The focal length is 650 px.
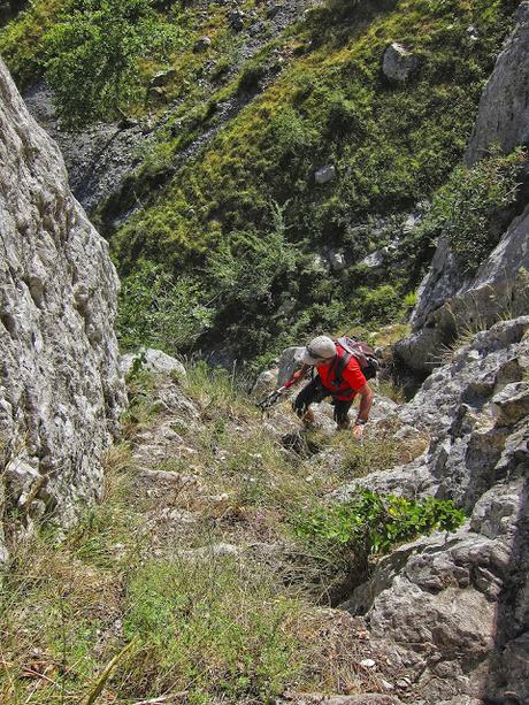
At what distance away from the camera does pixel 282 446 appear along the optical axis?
6.34 meters

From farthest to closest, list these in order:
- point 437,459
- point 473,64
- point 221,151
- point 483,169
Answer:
point 221,151
point 473,64
point 483,169
point 437,459

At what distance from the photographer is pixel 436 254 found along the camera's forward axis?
1105cm

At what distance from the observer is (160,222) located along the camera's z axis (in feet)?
56.6

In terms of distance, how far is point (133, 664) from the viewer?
109 inches

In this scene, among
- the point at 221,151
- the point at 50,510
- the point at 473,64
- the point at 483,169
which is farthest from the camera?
the point at 221,151

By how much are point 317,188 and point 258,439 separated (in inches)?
421

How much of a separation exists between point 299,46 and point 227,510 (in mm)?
18146

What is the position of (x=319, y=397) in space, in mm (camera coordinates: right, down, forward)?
(595, 489, 7078)

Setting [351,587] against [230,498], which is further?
[230,498]

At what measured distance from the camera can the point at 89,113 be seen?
70.0ft

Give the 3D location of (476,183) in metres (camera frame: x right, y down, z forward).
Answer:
(3.34, -2.66, 10.23)

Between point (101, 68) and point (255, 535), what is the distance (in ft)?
65.3

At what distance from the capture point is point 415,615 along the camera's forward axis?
3.29 meters

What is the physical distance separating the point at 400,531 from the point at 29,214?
329 centimetres

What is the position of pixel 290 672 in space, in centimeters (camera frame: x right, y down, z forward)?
(11, 141, 287)

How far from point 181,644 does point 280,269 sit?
39.2 feet

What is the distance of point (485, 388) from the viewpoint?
213 inches

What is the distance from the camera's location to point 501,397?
4395mm

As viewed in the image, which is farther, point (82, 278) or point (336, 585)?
point (82, 278)

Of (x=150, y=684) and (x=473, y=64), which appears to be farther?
(x=473, y=64)

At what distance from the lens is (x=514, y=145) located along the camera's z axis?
10797mm

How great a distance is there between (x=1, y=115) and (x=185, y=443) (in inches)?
125
